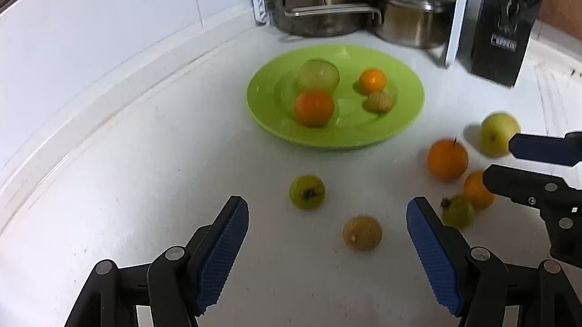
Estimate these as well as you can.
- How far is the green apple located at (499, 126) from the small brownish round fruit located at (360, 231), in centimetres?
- About 17.6 centimetres
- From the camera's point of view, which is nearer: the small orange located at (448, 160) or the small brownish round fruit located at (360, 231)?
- The small brownish round fruit
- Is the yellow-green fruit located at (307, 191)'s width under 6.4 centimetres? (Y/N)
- Y
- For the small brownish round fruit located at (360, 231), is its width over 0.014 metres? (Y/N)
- Y
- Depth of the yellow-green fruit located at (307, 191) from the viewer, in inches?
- About 8.2 inches
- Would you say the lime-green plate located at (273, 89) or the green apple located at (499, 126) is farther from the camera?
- The lime-green plate
